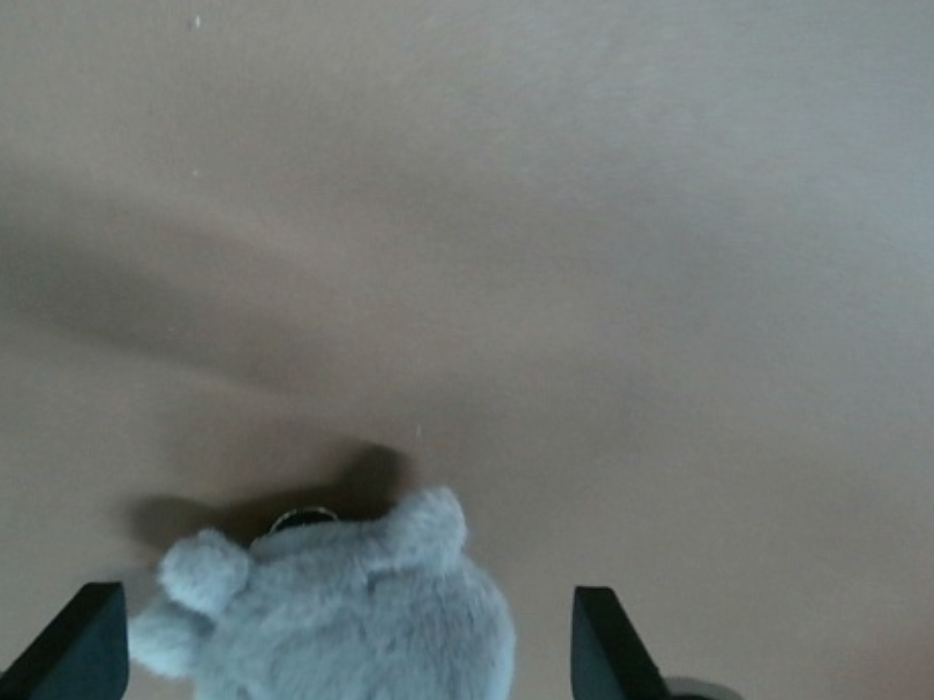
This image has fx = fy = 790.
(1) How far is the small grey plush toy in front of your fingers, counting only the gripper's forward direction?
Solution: About 1.5 in.
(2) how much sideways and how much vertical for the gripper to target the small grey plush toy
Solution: Left 0.2 in and down 0.9 in.
